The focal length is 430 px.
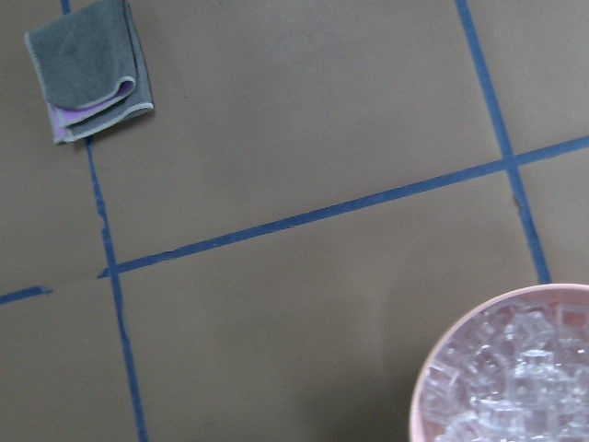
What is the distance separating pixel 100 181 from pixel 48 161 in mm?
69

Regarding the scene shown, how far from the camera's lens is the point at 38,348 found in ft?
1.486

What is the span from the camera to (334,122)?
1.370ft

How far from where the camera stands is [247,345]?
415 mm

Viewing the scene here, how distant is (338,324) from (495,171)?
202mm

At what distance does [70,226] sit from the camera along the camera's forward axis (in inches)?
17.99

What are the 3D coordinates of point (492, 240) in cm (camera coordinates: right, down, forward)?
(17.8, 1.9, 38.5)

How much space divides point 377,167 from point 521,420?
0.237 m

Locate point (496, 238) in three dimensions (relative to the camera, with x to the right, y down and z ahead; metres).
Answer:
(0.182, 0.017, 0.385)

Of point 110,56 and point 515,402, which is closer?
point 515,402

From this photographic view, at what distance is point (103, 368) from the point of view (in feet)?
1.439

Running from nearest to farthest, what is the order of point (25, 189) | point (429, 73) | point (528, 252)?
point (528, 252) → point (429, 73) → point (25, 189)

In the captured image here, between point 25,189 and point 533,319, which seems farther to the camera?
point 25,189

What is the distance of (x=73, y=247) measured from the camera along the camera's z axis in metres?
0.455

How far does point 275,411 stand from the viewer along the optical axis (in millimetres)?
406

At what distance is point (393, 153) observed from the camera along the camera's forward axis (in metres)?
0.406

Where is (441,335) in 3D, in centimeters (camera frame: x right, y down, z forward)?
(13.2, 10.5, 38.6)

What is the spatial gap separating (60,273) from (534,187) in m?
0.480

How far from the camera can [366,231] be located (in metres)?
0.404

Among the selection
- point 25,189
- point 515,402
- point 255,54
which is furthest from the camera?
point 25,189

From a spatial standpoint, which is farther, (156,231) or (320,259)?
(156,231)

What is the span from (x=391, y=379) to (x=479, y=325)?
10.4 cm
